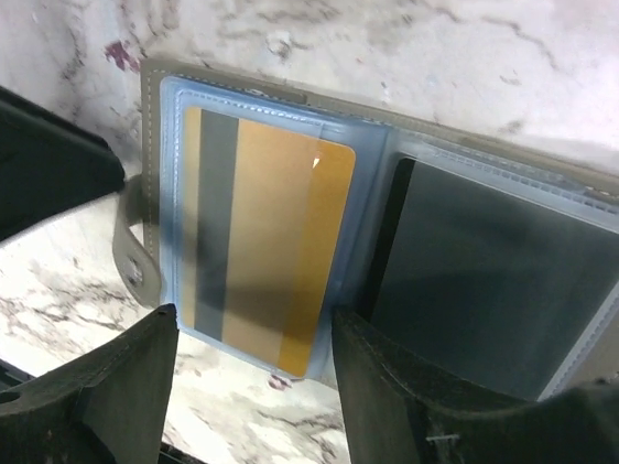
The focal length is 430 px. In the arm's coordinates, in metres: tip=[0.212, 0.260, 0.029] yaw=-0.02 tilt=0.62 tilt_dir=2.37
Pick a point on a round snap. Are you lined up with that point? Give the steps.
Round snap: pixel (140, 268)
Going straight down, the gripper lands at: (259, 310)
Gap right in the image ≈ -0.040 m
Gap up in the image ≈ 0.013 m
Image right, in the arm's axes = (cos(yaw), sin(yaw)) = (cos(-0.02), sin(-0.02)) = (1.000, -0.020)
Image up, in the arm's axes = (-sin(yaw), cos(yaw)) = (0.020, 1.000)
Move = gap right · image right + gap up · image up = -0.040 · (1.000, -0.020) + 0.013 · (0.020, 1.000) = (-0.040, 0.014) m
Goal = tip + move = (0.212, 0.260) + (-0.040, 0.014) = (0.172, 0.274) m
Distance to move = √((-0.040)² + 0.014²) = 0.042 m
Lined up (within 0.02 m)? 0.042 ≥ 0.02, so no
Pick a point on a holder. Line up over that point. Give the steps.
Holder: pixel (498, 290)
Going straight down, the gripper lands at: (259, 310)
Gap right in the image ≈ 0.072 m
Gap up in the image ≈ 0.021 m
Image right, in the arm's axes = (cos(yaw), sin(yaw)) = (cos(-0.02), sin(-0.02)) = (1.000, -0.020)
Image up, in the arm's axes = (-sin(yaw), cos(yaw)) = (0.020, 1.000)
Move = gap right · image right + gap up · image up = 0.072 · (1.000, -0.020) + 0.021 · (0.020, 1.000) = (0.072, 0.020) m
Goal = tip + move = (0.212, 0.260) + (0.072, 0.020) = (0.284, 0.280) m
Distance to move = √(0.072² + 0.020²) = 0.075 m
Lined up to begin with (within 0.02 m)? 0.075 ≥ 0.02, so no
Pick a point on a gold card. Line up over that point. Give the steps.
Gold card: pixel (267, 235)
Going straight down, the gripper lands at: (259, 310)
Gap right in the image ≈ 0.004 m
Gap up in the image ≈ 0.029 m
Image right, in the arm's axes = (cos(yaw), sin(yaw)) = (cos(-0.02), sin(-0.02)) = (1.000, -0.020)
Image up, in the arm's axes = (-sin(yaw), cos(yaw)) = (0.020, 1.000)
Move = gap right · image right + gap up · image up = 0.004 · (1.000, -0.020) + 0.029 · (0.020, 1.000) = (0.005, 0.029) m
Goal = tip + move = (0.212, 0.260) + (0.005, 0.029) = (0.217, 0.289) m
Distance to move = √(0.005² + 0.029²) = 0.029 m
Lined up to begin with (within 0.02 m)? 0.029 ≥ 0.02, so no
